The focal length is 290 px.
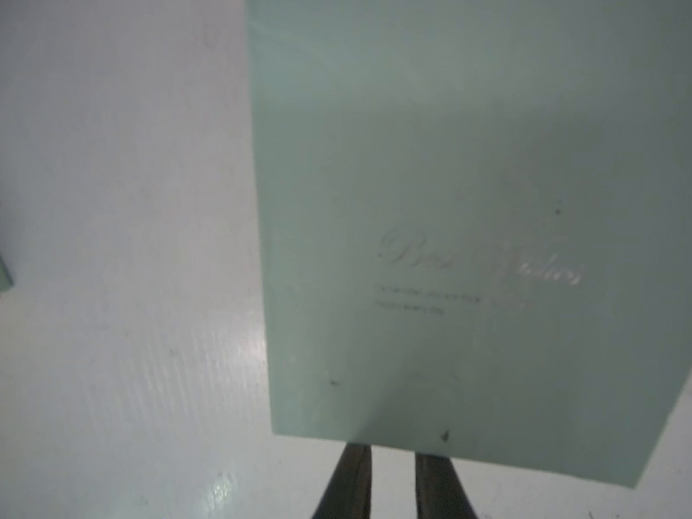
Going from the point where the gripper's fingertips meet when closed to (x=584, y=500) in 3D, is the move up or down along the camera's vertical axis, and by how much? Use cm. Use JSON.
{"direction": "down", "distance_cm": 3.9}

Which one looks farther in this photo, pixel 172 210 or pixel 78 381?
pixel 78 381

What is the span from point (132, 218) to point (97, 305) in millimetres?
39

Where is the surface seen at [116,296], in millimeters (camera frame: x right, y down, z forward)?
(-87, 13, 116)

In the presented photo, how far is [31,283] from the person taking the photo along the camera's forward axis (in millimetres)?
119

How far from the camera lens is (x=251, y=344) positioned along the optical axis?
0.114 m

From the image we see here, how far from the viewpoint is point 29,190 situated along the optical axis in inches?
4.29

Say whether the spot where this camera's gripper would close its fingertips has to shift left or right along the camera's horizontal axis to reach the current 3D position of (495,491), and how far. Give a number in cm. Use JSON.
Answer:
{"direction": "right", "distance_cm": 5.2}

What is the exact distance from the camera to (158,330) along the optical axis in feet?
0.385

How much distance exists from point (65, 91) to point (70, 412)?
123 millimetres

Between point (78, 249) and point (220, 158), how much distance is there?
0.065 m

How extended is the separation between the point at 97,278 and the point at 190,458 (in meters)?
0.083

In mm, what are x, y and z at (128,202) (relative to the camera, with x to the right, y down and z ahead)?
(-74, -18, 105)

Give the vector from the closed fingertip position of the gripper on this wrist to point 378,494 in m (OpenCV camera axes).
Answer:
(0.004, 0.044, 0.032)

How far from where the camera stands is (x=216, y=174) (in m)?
0.098

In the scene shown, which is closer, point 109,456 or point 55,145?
point 55,145

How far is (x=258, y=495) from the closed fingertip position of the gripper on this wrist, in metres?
0.082

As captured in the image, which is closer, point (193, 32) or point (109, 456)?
point (193, 32)

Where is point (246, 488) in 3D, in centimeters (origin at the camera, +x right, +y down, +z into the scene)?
(-4.5, 9.8, 13.4)

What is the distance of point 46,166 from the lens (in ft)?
0.347

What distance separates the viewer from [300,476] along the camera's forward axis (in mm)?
128

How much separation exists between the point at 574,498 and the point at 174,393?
0.559ft

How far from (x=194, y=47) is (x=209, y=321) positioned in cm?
8.4

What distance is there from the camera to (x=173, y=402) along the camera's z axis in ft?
0.413

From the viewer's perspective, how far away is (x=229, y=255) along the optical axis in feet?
0.345
